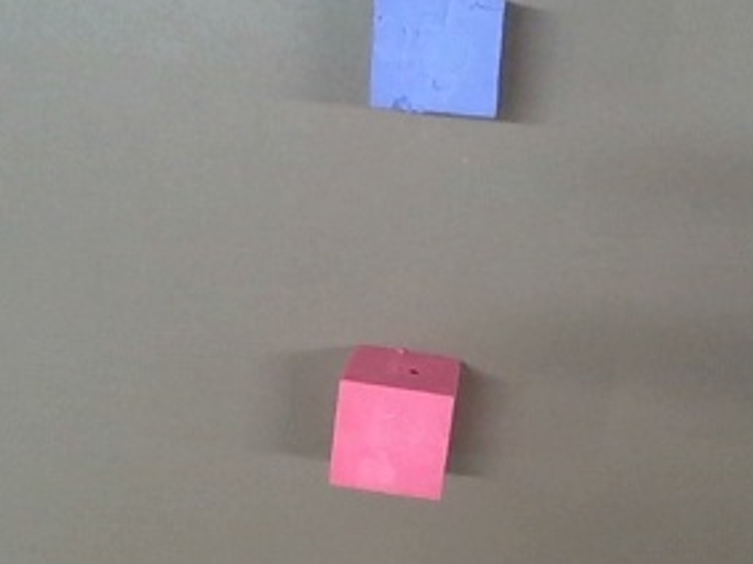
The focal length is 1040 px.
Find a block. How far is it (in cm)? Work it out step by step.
Position in the image: (396, 391)
Endpoints: (383, 490), (404, 350)
Size in the image = sqrt((404 - 383)^2 + (490 - 350)^2) = 142 px
Actual size: about 7.8 cm
Depth = focal length * actual size / size in the image = 1040 * 7.8 / 142 = 57.1 cm
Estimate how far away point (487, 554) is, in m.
0.619
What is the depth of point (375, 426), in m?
0.541
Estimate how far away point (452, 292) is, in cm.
58.4
